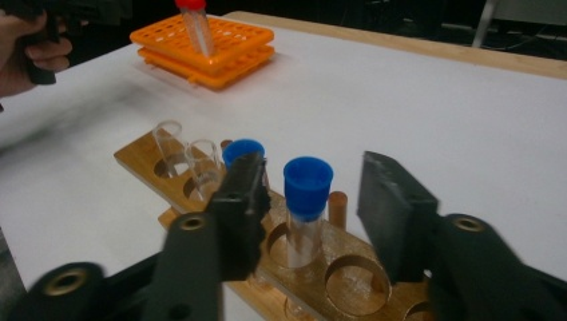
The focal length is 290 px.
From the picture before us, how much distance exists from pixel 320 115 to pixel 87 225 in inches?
10.06

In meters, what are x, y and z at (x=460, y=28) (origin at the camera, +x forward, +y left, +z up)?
(1.868, -1.151, 0.851)

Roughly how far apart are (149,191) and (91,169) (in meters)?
0.090

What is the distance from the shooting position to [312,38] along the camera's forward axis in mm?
509

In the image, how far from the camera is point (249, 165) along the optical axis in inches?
3.47

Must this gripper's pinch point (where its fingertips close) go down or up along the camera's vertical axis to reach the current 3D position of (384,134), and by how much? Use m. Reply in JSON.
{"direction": "up", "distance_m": 0.033}

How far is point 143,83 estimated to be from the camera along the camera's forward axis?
45.7 centimetres

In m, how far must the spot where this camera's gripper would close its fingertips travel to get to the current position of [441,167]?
0.194

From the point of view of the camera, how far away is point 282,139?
1.021ft

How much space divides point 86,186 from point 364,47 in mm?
419

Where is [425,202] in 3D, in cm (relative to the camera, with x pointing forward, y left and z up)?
(6.7, -3.3, -1.0)

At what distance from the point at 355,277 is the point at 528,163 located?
0.756 feet

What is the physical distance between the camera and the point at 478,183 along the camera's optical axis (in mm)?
238

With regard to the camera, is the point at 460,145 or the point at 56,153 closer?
the point at 460,145

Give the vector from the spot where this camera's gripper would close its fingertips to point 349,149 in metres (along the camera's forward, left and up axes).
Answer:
(0.175, -0.057, 0.017)

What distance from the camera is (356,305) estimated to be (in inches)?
4.05

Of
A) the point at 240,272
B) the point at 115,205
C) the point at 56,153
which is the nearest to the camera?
the point at 240,272

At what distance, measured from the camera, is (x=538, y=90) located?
0.320 metres

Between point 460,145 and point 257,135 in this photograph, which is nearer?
point 460,145

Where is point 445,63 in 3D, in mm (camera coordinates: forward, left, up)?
(388, -219, 130)

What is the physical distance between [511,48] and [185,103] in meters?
1.909

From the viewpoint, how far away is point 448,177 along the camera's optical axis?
0.247m

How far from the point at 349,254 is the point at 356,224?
0.114 meters

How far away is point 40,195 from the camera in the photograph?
294 mm

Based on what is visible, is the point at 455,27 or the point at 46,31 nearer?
the point at 46,31

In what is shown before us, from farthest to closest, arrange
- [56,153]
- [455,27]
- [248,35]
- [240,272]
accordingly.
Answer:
[455,27] → [248,35] → [56,153] → [240,272]

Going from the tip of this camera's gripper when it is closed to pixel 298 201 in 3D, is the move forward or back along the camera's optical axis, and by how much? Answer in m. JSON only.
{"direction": "back", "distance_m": 0.019}
